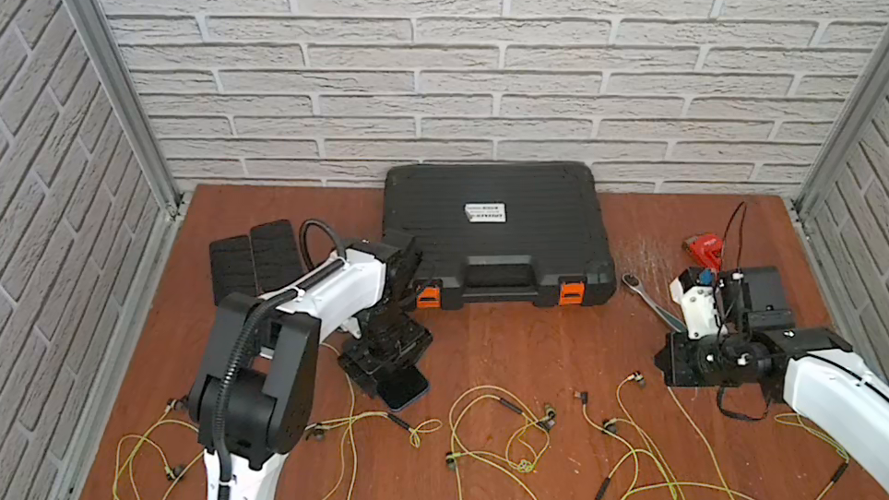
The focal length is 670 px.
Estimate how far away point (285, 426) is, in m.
0.573
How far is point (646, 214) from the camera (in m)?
1.227
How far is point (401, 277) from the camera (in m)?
0.816
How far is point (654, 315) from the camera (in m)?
1.073
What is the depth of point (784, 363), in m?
0.626
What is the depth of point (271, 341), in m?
0.622
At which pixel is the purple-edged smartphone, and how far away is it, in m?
(232, 273), 1.112 m
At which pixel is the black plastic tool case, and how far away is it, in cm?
(527, 225), 109.9 cm
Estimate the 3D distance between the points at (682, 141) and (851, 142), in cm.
27.2
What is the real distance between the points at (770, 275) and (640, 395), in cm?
33.3
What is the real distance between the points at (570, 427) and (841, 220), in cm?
64.6
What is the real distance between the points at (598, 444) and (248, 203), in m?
0.752
